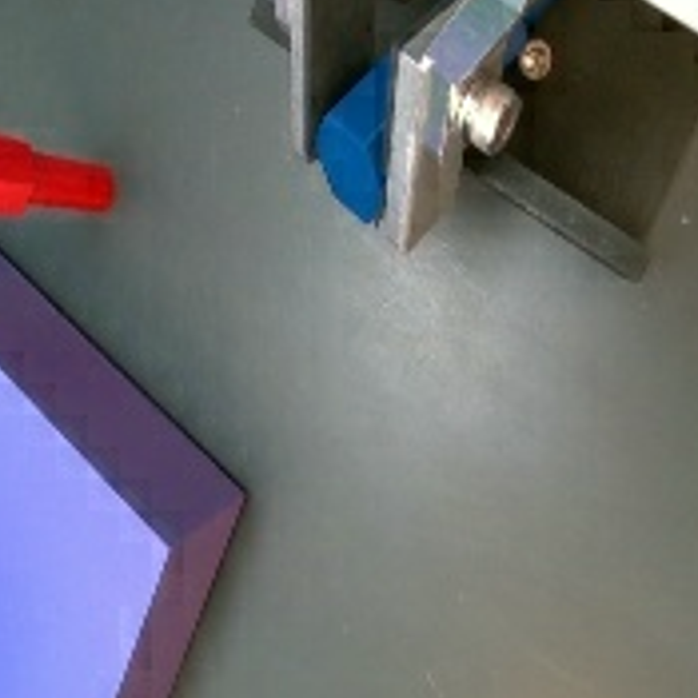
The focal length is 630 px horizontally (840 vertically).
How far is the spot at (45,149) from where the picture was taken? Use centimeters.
26.9 cm.
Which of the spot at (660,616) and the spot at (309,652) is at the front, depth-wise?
The spot at (660,616).
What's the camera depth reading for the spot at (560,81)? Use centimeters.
19.2 cm.
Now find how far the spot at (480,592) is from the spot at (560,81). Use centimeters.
12.9 cm.
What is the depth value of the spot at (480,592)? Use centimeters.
21.9 cm.
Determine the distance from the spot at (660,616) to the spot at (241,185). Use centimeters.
18.1 cm.
